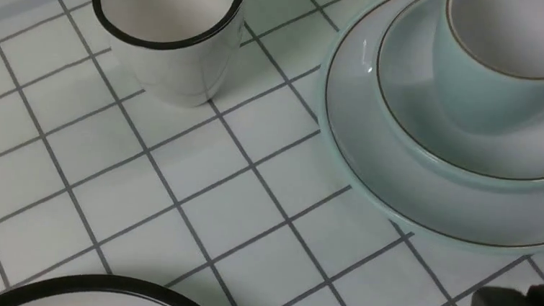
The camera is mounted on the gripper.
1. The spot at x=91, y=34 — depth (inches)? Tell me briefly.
It's about 16.5 inches away.
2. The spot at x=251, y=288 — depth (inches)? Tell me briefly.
It's about 13.1 inches away.
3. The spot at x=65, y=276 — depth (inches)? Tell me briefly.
It's about 13.2 inches away.
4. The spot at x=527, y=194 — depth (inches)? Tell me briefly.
It's about 13.8 inches away.
